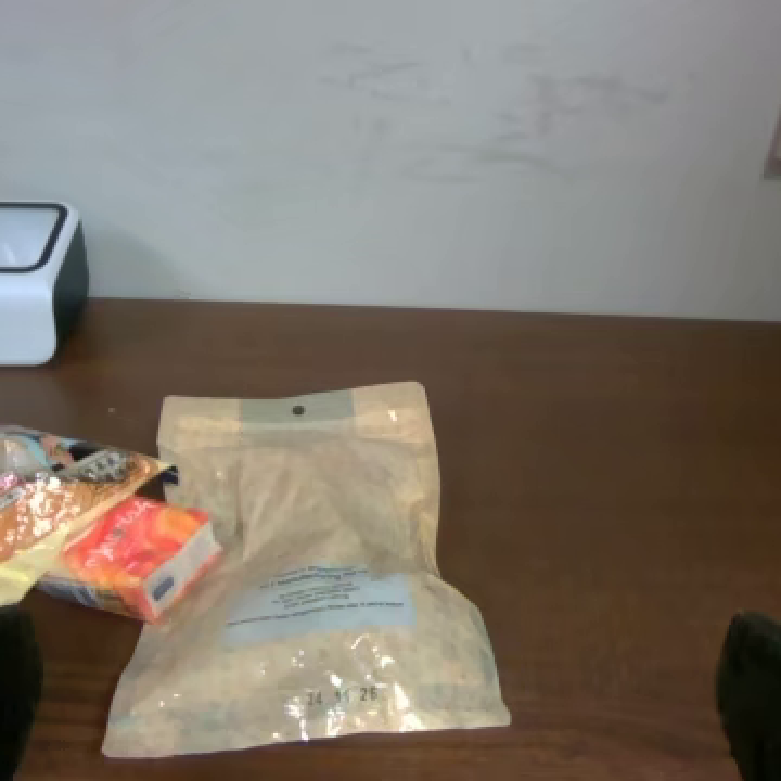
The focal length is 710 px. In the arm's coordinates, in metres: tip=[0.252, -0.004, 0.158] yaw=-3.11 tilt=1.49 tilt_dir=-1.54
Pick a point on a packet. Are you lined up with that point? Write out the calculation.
Packet: at (133, 562)
Going straight down, the gripper lands: below the picture
Offset right in the picture ≈ -0.099 m
Offset up in the picture ≈ 0.155 m
Picture right, in the arm's axes = (cos(yaw), sin(yaw)) = (cos(-3.11), sin(-3.11)) = (-1.000, -0.032)
Picture up, in the arm's axes = (-sin(yaw), cos(yaw)) = (0.032, -1.000)
Move = offset right × picture right + offset up × picture up = -0.099 × (-1.000, -0.032) + 0.155 × (0.032, -1.000) = (0.104, -0.152) m
Target = tip + move = (0.252, -0.004) + (0.104, -0.152) = (0.356, -0.156) m
Length of the move = √(0.104² + (-0.152)²) = 0.184 m
Lined up (within 0.02 m)? 0.184 ≥ 0.02, so no
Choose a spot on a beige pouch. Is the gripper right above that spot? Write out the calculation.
Beige pouch: at (322, 643)
Going straight down, the gripper lands: below the picture
Offset right in the picture ≈ -0.017 m
Offset up in the picture ≈ 0.118 m
Picture right, in the arm's axes = (cos(yaw), sin(yaw)) = (cos(-3.11), sin(-3.11)) = (-1.000, -0.032)
Picture up, in the arm's axes = (-sin(yaw), cos(yaw)) = (0.032, -1.000)
Move = offset right × picture right + offset up × picture up = -0.017 × (-1.000, -0.032) + 0.118 × (0.032, -1.000) = (0.021, -0.117) m
Target = tip + move = (0.252, -0.004) + (0.021, -0.117) = (0.273, -0.121) m
Length of the move = √(0.021² + (-0.117)²) = 0.119 m
Lined up (within 0.02 m)? 0.119 ≥ 0.02, so no
